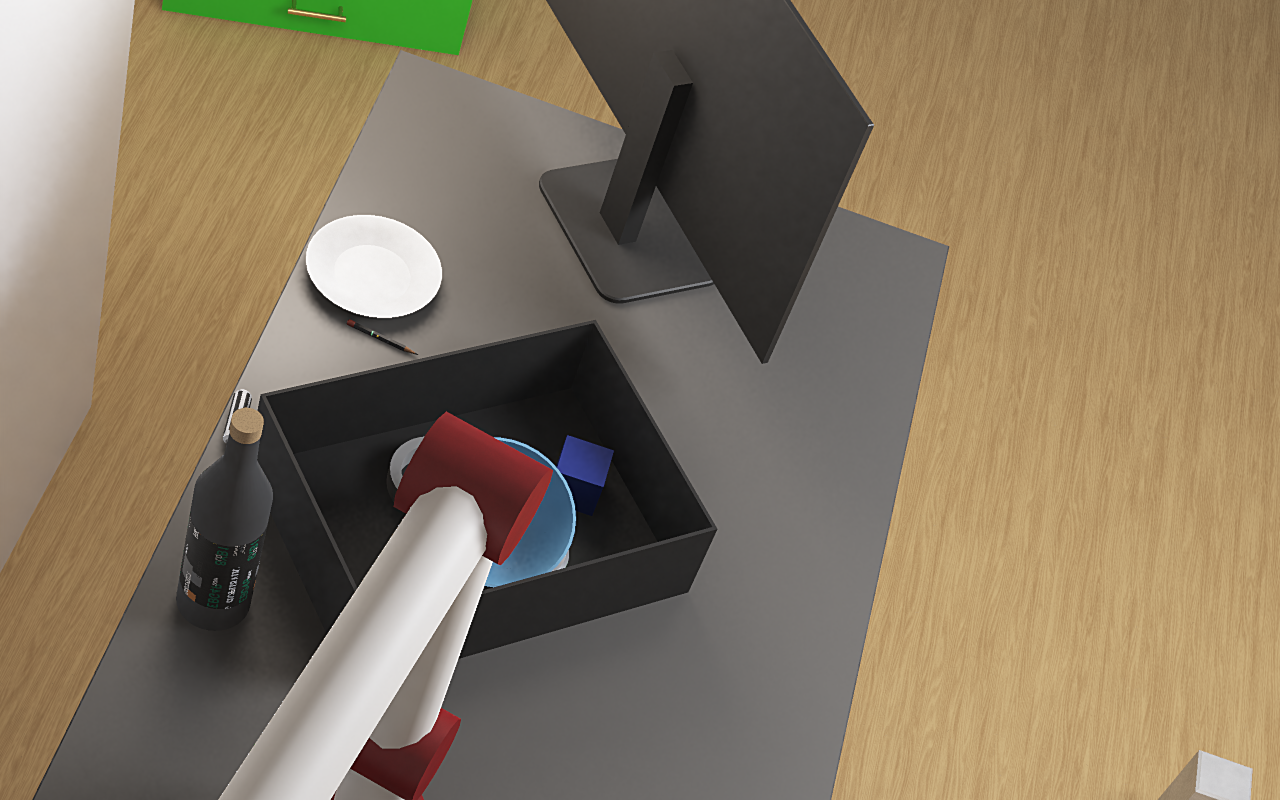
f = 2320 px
Query: Who is nearer to the camera, the bottle at [226, 531] or the monitor at [711, 151]?
Result: bottle
Query: Give the depth of the pencil at [379, 336] relative to the camera. Answer in meters. Leave out the unit.
Result: 2.66
Query: Which one's further back, the spot at pixel [591, 172] or the spot at pixel [946, 439]?
Result: spot at pixel [946, 439]
Query: Depth ordering question: the plate at [374, 266] in front of the spot at pixel [317, 673] relative to the camera?
Result: no
Query: the depth at the spot at pixel [670, 115] in meters? Leave out the unit.
Result: 2.68
Query: Which lies at a shorter distance from the camera: the spot at pixel [295, 250] or the spot at pixel [337, 289]?
Result: spot at pixel [337, 289]
Query: Estimate the distance from the camera to the spot at pixel [652, 18]. Answer in meters. Leave out the unit.
Result: 2.71
